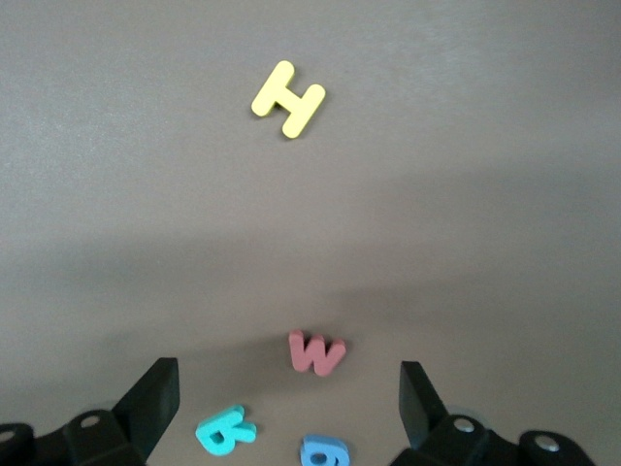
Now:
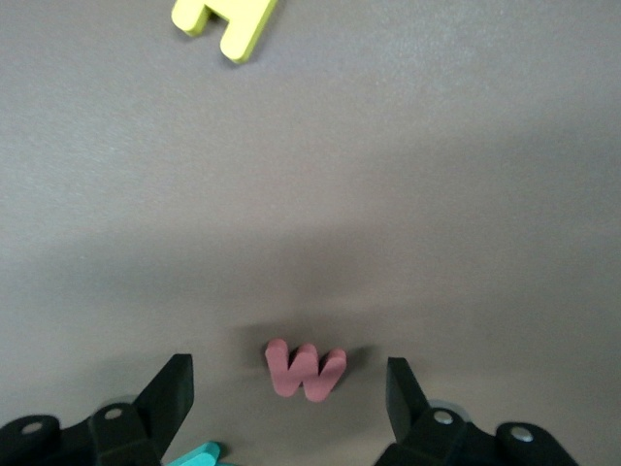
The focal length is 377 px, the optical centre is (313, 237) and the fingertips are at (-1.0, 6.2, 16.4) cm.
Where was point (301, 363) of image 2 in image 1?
[313, 348]
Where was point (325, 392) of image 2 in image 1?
[330, 369]
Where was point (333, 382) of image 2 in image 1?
[336, 363]
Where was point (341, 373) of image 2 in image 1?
[342, 356]
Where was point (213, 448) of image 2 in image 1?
[240, 408]
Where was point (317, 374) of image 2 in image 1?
[324, 356]
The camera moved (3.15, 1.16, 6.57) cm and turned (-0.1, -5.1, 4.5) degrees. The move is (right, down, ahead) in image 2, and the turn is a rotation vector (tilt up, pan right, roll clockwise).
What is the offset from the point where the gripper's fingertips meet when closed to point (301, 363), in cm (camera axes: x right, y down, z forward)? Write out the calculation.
Same point in image 1: (313, 348)
Lens distortion: small
Without the rotation = (313, 348) rotated by (0.1, 5.1, -4.5) degrees = (355, 346)
Disparity in x = 355 - 301 = 54 px
Pixels from centre = 355 - 313 = 42 px
Depth = (focal length * move right - pixels from centre * move ahead) / disparity = (377 * 3.15 - 42 * 6.57) / 54 = (1187.55 - 275.94) / 54 = 911.61 / 54 = 16.9 cm
Right of the camera = (x - centre x) * depth / focal length = (301 - 313) * 16.9 / 377 = -0.5 cm
Down from the camera = (y - centre y) * depth / focal length = (363 - 237) * 16.9 / 377 = 5.6 cm
Offset = (right, down, depth) - fingertips = (-0.5, 5.6, 16.9) - (-1.0, 6.2, 16.4) = (0.5, -0.6, 0.5) cm
Between the fingers? maybe
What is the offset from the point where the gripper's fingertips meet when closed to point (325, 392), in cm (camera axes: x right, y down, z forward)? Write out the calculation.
Same point in image 1: (330, 369)
Lens distortion: small
Without the rotation = (330, 369) rotated by (0.1, 5.1, -4.5) degrees = (374, 366)
Disparity in x = 374 - 325 = 49 px
Pixels from centre = 374 - 313 = 61 px
Depth = (focal length * move right - pixels from centre * move ahead) / disparity = (377 * 3.15 - 61 * 6.57) / 49 = (1187.55 - 400.77) / 49 = 786.78 / 49 = 16.1 cm
Right of the camera = (x - centre x) * depth / focal length = (325 - 313) * 16.1 / 377 = 0.5 cm
Down from the camera = (y - centre y) * depth / focal length = (392 - 237) * 16.1 / 377 = 6.6 cm
Offset = (right, down, depth) - fingertips = (0.5, 6.6, 16.1) - (-1.0, 6.2, 16.4) = (1.5, 0.4, -0.3) cm
Between the fingers? yes
